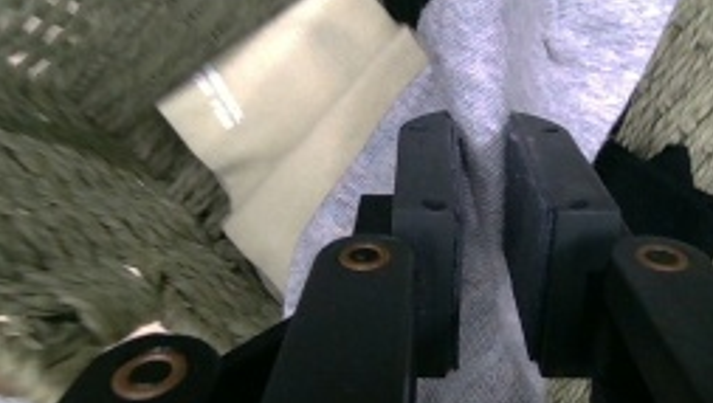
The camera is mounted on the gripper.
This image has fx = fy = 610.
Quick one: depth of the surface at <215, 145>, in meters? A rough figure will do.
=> Roughly 0.20 meters from the viewpoint.
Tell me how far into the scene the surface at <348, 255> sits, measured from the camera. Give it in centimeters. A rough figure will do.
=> Depth: 8 centimeters.
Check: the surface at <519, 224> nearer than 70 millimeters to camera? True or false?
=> False
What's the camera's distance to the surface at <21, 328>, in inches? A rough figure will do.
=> Its depth is about 4 inches.
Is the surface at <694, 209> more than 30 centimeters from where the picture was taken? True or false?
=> False
